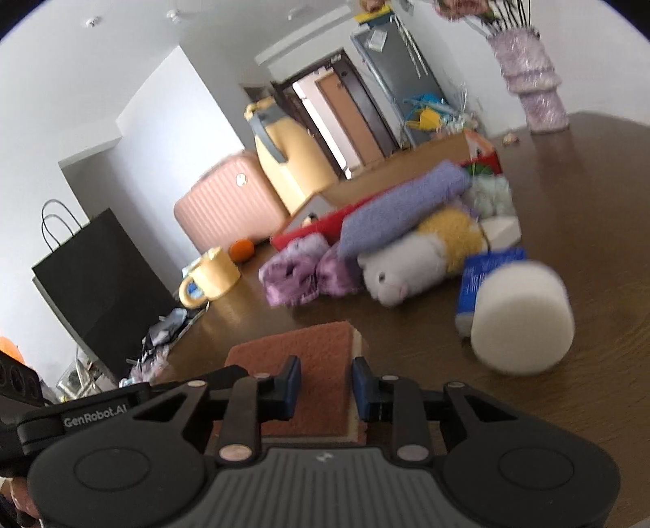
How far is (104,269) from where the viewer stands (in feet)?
1.750

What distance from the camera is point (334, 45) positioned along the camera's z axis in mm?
3358

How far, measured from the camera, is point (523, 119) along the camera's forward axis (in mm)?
959

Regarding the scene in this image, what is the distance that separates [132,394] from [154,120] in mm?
3615

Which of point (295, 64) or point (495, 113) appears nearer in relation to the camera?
point (495, 113)

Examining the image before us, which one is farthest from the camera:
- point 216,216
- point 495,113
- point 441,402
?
point 495,113

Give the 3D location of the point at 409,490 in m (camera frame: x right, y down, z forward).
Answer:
(0.015, 0.035, 0.044)

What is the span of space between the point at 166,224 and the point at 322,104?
10.174 ft

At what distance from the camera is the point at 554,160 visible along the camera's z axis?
0.326m

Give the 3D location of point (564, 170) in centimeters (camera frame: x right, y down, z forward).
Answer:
(32.6, -16.9, 29.1)

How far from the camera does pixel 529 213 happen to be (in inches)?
10.44

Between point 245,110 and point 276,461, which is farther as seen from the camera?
point 245,110

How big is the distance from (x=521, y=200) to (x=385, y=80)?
2908mm

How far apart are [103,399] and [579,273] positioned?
307 millimetres

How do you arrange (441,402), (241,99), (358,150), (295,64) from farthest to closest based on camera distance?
(358,150) → (295,64) → (241,99) → (441,402)

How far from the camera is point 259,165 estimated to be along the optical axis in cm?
66.7

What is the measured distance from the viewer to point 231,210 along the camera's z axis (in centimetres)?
72.0

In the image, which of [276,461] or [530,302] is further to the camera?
[530,302]

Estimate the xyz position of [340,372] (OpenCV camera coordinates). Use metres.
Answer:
(0.006, 0.036, 0.134)

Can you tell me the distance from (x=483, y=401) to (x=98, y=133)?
4032mm

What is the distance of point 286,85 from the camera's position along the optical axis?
3.824 m

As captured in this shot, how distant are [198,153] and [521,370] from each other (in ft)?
10.880

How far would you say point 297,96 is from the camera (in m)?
3.990
